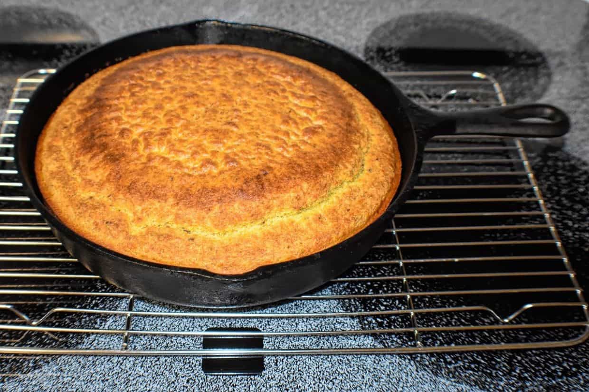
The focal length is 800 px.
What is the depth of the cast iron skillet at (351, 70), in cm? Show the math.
Endpoints: (100, 46), (556, 136)
Real size: about 31.0 cm
Size in pixels = sqrt((556 - 100)^2 + (136 - 46)^2) = 465 px
Depth = focal length * real size / size in pixels = 800 * 31.0 / 465 = 53.3 cm
